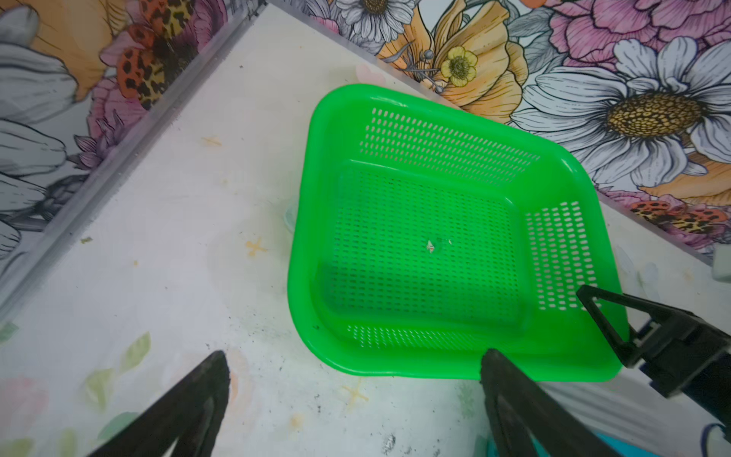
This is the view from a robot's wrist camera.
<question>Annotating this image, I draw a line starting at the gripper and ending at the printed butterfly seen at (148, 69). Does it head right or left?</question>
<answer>Left.</answer>
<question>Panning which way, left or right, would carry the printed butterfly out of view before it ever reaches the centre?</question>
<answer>Right.</answer>
